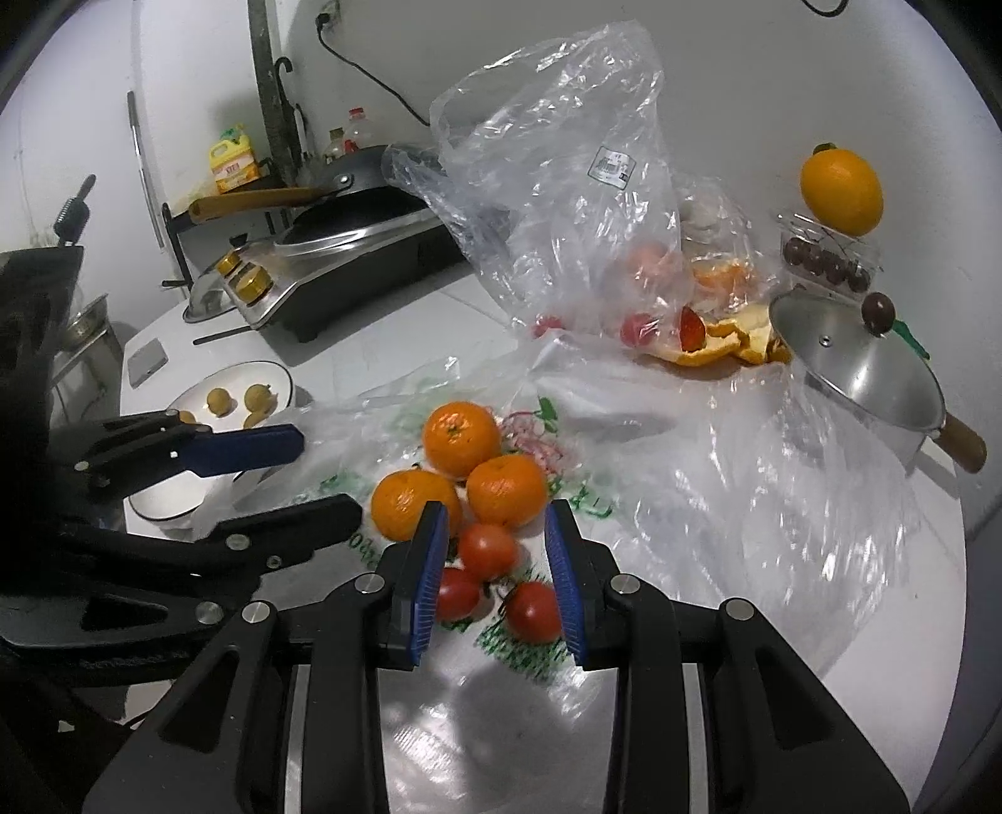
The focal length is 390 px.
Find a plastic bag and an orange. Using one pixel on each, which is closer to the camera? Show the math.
Plastic bag: at (548, 176), depth: about 25.6 cm
Orange: at (506, 490), depth: about 17.8 cm
Compare the depths: 17.8 < 25.6
Closer: orange
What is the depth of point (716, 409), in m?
0.13
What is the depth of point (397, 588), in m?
0.08
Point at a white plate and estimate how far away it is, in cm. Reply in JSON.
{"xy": [182, 493], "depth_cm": 22.5}
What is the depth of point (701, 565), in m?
0.14
